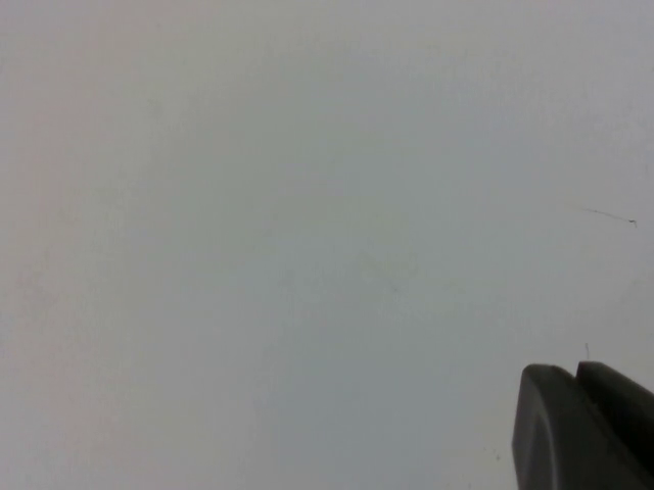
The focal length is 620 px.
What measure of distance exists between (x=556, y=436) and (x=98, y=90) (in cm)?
47.6

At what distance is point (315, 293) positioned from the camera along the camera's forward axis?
0.53 metres

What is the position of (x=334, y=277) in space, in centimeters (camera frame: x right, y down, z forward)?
(0.5, 2.2, 53.0)

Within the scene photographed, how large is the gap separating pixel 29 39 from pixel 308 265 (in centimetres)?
27.9

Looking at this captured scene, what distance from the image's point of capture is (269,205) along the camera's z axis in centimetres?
52.2

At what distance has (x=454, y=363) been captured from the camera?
55.0 cm

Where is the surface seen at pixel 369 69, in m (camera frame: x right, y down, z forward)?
(0.033, -0.148, 0.507)

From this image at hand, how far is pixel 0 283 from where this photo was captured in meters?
0.51

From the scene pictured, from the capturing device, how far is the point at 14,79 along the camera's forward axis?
480 millimetres

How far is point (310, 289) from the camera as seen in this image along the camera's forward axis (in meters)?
0.53

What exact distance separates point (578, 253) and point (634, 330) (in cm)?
8.9

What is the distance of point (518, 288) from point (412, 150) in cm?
15.2

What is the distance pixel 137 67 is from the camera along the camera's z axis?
0.49 meters

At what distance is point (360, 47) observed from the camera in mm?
501

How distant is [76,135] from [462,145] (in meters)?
0.31

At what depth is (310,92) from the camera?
19.87 inches

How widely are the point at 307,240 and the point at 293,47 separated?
15.6 centimetres

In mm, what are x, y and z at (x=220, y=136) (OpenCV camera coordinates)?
(-88, -93, 505)
